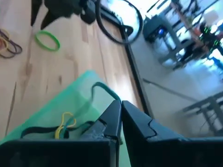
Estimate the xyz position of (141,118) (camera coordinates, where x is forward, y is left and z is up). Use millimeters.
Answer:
(77, -15, -18)

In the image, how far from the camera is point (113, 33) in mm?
626

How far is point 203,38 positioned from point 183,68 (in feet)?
2.826

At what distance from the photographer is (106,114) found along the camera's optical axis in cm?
8.1

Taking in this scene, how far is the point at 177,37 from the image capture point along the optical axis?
3.289 metres

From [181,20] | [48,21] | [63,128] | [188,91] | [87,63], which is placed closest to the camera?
[63,128]

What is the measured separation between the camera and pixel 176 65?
12.078ft

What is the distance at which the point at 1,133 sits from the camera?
0.218 metres

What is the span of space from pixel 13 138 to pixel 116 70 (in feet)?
1.128

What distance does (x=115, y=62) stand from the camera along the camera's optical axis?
0.522 metres

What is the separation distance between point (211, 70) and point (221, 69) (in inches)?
7.67

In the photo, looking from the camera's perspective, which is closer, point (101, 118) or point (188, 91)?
point (101, 118)

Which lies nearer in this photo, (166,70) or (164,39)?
(166,70)

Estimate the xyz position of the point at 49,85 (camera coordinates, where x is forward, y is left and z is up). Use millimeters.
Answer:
(309, 128, -3)

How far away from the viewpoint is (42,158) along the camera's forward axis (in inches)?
1.33

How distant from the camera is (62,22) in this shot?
439mm

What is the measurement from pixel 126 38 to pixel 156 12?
3.566 meters
